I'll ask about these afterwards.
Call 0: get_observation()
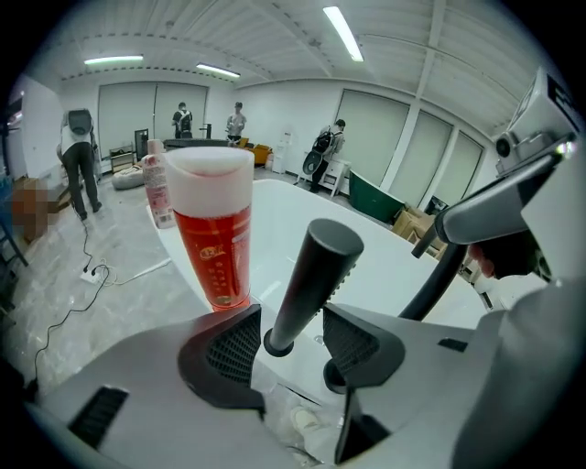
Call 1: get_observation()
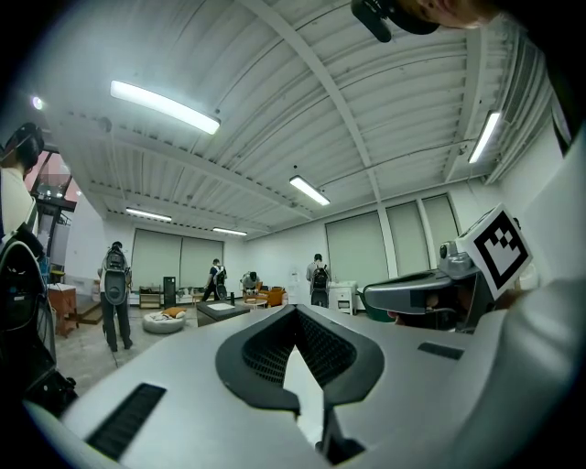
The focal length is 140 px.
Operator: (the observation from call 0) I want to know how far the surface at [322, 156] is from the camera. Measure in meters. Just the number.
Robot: 2.518
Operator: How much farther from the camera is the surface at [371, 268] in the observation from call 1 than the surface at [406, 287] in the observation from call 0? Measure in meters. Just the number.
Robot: 2.570
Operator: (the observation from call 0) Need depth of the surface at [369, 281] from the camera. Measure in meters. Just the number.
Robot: 0.742
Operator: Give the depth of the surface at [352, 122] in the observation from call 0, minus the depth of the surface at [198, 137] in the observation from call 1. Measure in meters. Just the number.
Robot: 1.138
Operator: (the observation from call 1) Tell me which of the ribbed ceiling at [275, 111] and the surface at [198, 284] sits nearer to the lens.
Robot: ribbed ceiling at [275, 111]
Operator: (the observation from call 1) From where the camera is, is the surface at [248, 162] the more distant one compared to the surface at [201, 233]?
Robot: No.
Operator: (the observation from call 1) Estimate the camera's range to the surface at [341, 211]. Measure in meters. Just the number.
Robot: 3.708
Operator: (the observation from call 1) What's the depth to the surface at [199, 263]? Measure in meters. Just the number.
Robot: 4.753
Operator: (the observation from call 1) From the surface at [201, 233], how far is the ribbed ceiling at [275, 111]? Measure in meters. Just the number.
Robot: 5.179
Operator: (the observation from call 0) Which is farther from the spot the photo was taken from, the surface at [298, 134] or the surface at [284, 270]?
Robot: surface at [298, 134]
